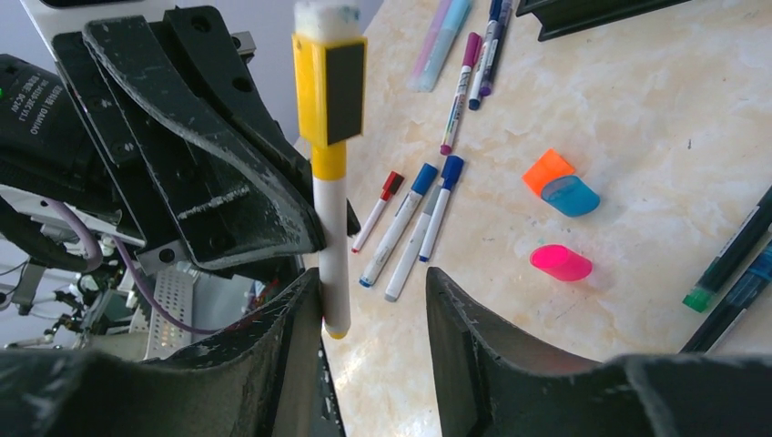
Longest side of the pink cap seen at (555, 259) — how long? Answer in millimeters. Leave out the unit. 36
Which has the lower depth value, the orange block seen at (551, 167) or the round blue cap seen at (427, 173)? orange block
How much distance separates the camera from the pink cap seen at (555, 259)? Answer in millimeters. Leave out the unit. 239
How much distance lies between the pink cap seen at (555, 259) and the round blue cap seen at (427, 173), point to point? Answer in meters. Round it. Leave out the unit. 0.18
